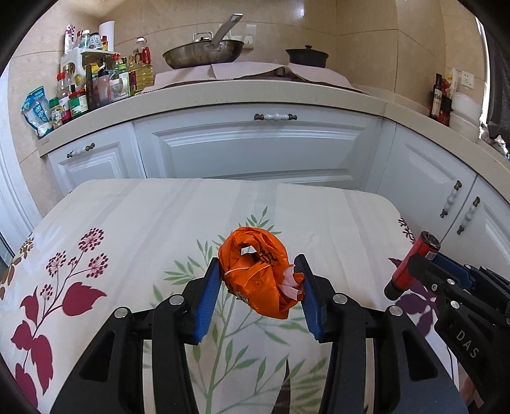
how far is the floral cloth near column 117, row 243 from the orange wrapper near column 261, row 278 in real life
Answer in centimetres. 23.6
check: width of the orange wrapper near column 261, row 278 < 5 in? Yes.
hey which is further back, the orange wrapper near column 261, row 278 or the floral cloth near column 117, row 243 floral cloth
